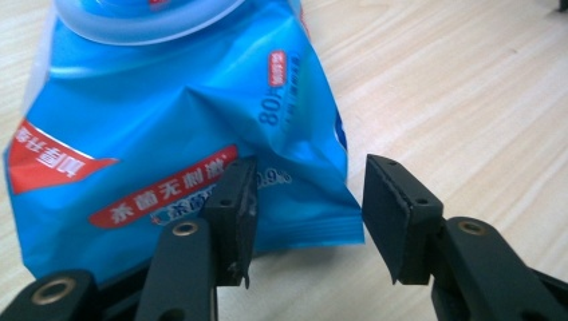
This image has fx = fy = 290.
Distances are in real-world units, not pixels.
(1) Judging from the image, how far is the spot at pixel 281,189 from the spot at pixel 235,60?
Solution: Best guess: 2.1 in.
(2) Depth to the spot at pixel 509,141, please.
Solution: Approximately 6.6 in.
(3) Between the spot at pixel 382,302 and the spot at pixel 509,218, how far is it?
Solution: roughly 3.2 in
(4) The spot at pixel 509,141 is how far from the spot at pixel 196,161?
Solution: Somewhere around 6.9 in.
